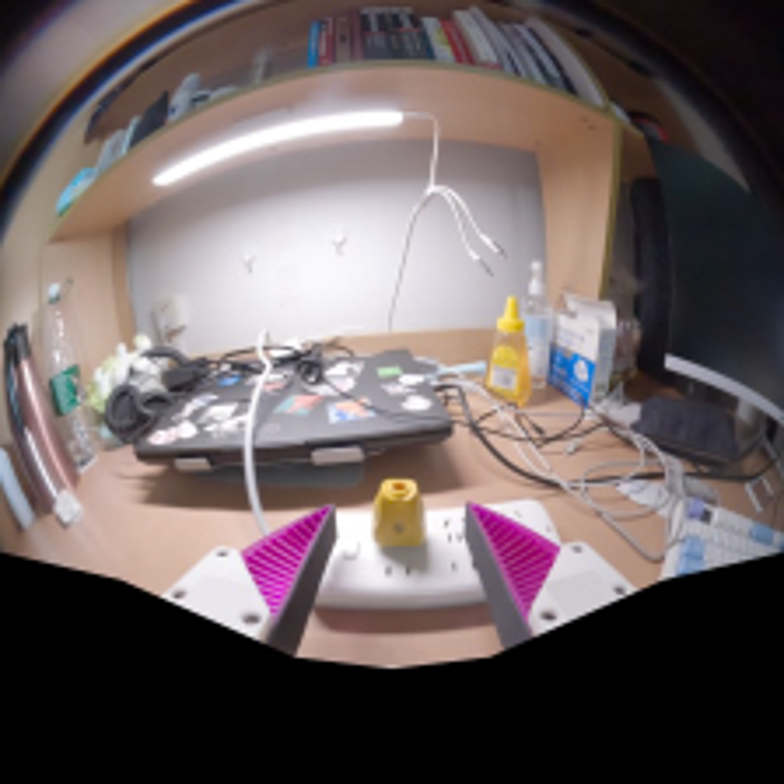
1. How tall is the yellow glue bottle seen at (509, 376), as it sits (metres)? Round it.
Roughly 0.12 m
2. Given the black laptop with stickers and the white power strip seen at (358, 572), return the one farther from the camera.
The black laptop with stickers
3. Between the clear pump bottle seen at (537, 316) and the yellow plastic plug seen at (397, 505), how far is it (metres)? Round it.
Roughly 0.38 m
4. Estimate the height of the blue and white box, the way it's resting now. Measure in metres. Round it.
Roughly 0.14 m
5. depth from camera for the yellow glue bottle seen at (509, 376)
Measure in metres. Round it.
Roughly 0.40 m
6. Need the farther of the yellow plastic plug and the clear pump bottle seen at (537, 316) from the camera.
The clear pump bottle
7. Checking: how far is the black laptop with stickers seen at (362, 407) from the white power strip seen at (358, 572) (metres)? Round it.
Roughly 0.17 m
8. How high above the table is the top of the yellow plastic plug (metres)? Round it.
Roughly 0.08 m
